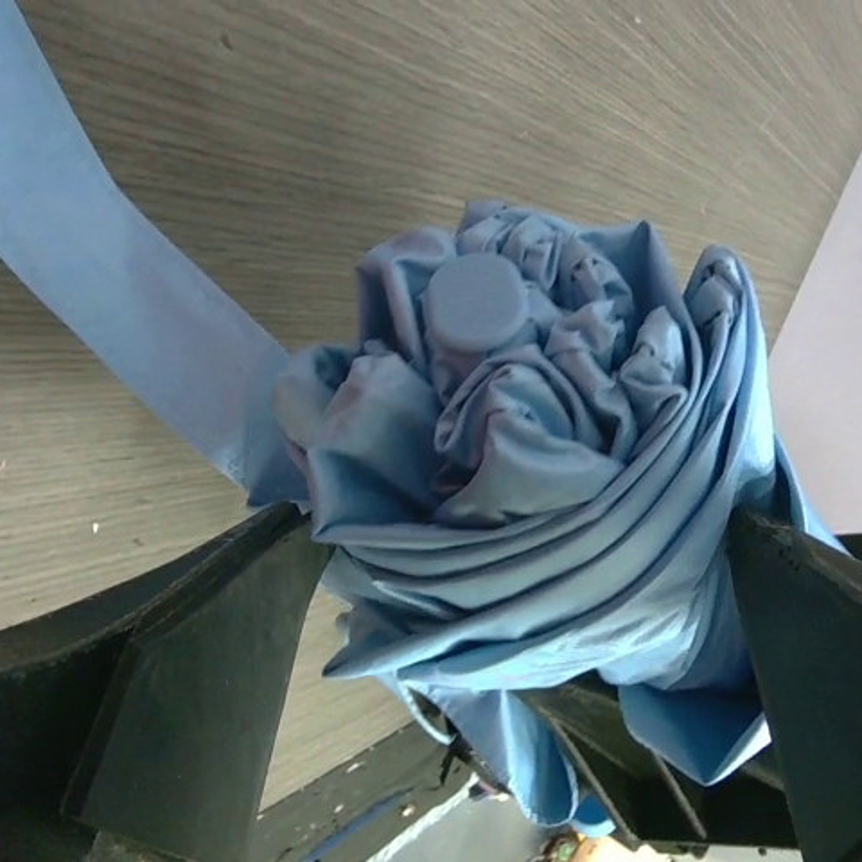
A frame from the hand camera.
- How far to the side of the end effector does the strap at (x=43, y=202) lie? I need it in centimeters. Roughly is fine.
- Something like 10 cm left.
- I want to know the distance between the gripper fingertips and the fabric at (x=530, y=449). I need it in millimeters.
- roughly 45 mm
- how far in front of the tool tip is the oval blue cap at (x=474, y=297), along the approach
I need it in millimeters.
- Around 6 mm to go.
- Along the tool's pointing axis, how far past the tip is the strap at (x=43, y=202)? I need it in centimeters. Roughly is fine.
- Around 5 cm forward.
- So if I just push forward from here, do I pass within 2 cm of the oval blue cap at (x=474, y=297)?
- no
